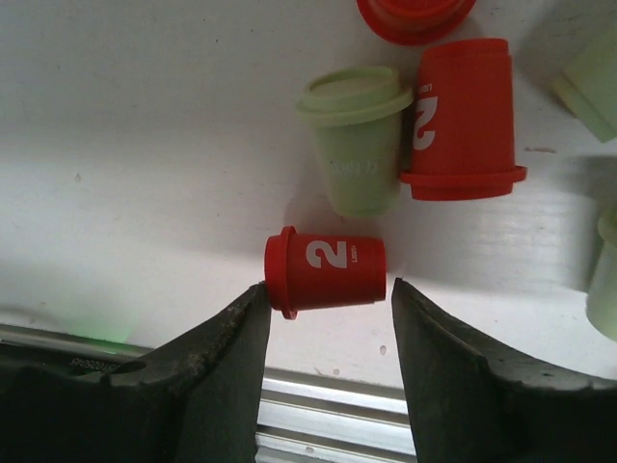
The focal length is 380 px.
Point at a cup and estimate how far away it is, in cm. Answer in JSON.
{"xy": [352, 106], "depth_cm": 10.5}
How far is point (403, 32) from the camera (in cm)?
11.1
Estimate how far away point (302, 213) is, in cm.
16.0
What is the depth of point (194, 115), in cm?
15.5
